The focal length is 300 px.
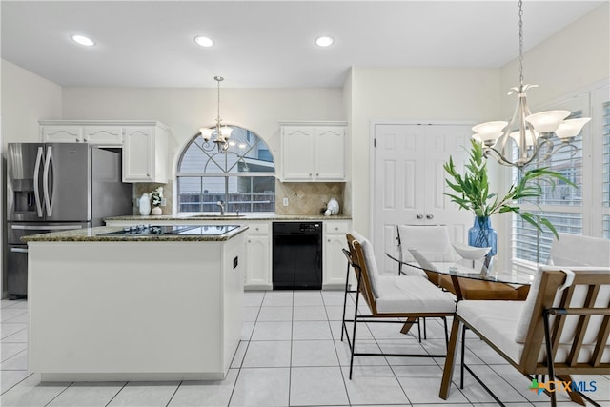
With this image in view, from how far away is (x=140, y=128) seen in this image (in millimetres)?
4074

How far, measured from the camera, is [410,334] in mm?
2609

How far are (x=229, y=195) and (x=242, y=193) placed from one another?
207mm

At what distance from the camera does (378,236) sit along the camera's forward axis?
3.86 meters

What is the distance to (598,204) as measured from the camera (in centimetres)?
259

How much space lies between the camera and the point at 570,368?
1.29m

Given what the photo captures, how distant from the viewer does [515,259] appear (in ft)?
11.8

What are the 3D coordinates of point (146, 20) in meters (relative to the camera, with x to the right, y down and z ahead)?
(-1.47, -1.69, 2.78)

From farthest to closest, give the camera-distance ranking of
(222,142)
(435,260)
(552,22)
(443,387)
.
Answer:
(222,142)
(552,22)
(435,260)
(443,387)

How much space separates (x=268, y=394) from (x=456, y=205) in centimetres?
319

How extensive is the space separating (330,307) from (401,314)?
148cm

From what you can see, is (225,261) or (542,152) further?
(542,152)

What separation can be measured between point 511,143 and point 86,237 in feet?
14.2

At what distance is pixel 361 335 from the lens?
256 centimetres

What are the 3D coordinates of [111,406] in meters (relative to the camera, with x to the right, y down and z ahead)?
(-1.09, 1.15, 1.70)

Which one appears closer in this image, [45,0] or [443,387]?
[443,387]

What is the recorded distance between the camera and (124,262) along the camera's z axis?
1.88 metres

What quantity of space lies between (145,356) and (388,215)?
9.78 ft

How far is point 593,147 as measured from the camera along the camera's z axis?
2.63m

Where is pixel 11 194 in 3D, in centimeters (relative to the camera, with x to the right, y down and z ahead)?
(-333, -10, 341)

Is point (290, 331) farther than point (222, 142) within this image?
No

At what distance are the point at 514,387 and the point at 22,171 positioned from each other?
498 cm

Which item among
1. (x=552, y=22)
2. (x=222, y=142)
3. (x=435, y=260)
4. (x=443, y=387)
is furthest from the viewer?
(x=222, y=142)
